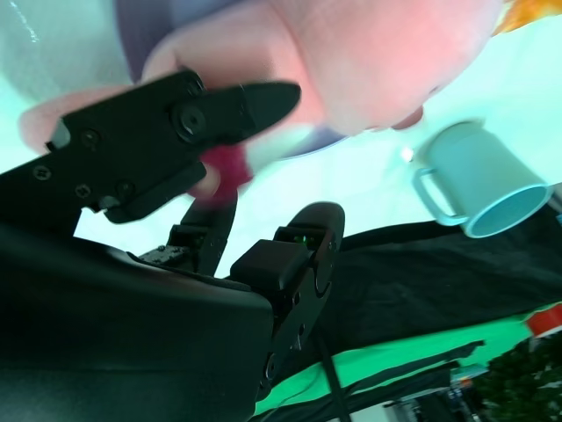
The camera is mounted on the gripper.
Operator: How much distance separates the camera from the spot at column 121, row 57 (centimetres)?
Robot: 20.7 cm
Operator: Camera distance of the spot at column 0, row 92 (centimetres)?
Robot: 19.8 cm
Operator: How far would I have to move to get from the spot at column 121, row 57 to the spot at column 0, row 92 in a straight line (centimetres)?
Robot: 7.1 cm
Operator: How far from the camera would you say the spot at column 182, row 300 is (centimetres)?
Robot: 6.6 cm
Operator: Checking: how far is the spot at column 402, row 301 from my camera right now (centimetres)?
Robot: 66.6 cm
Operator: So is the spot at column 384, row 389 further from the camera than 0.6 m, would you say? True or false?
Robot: True
